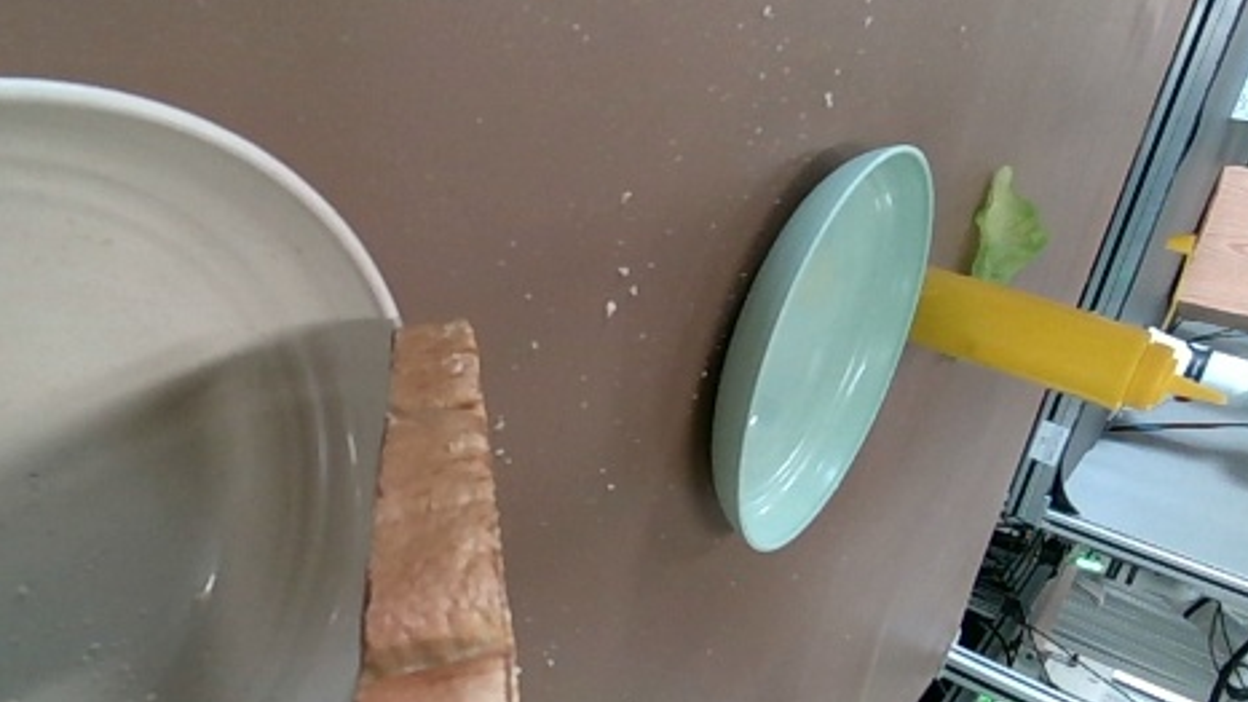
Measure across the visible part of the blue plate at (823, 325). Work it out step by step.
Actual size ~ 19.0 cm
Edges: (747, 539), (886, 148)
Size in the image = sqrt((886 - 747)**2 + (539 - 148)**2) = 415 px
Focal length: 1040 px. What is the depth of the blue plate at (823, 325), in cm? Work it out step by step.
Distance from the camera = focal length * actual size / size in the image = 1040 * 19.0 / 415 = 47.6 cm
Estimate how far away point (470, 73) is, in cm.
26.0
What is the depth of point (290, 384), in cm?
23.2
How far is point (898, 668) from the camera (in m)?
1.230
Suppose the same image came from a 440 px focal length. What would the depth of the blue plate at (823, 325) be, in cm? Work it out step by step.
Distance from the camera = focal length * actual size / size in the image = 440 * 19.0 / 415 = 20.1 cm
